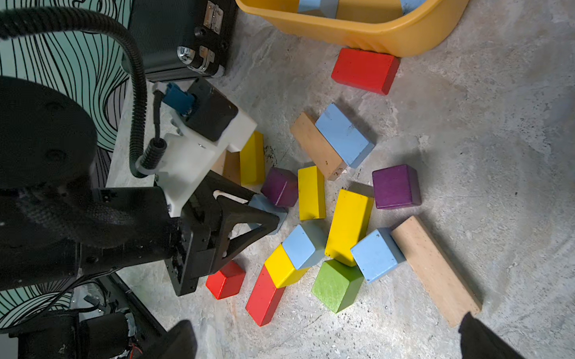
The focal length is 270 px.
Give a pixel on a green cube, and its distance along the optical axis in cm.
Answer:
[336, 283], 22.2 cm

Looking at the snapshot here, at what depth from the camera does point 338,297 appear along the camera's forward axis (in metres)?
0.219

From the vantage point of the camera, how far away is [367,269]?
8.12 inches

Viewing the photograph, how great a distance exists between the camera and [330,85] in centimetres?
28.7

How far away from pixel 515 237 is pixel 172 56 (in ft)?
1.376

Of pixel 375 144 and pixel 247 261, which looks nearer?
pixel 375 144

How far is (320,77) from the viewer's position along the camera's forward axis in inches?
11.70

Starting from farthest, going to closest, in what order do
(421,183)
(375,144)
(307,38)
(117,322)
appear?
(117,322) → (307,38) → (375,144) → (421,183)

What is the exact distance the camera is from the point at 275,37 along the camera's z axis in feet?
1.157

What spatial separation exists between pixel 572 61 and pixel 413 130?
110mm

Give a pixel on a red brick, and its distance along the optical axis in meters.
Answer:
(364, 69), 0.246 meters

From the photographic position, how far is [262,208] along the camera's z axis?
28.7cm

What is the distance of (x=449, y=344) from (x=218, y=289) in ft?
0.786

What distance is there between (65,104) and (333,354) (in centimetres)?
26.3

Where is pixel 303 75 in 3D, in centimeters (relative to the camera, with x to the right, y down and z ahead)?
(2.1, -11.3, 31.4)

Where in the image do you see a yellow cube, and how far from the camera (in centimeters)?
[282,266], 26.3 centimeters

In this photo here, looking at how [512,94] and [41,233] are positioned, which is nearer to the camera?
[41,233]

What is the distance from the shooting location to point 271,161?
331mm

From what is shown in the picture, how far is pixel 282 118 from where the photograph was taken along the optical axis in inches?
12.88

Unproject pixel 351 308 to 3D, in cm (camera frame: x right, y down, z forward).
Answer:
(6.0, 11.1, 24.2)
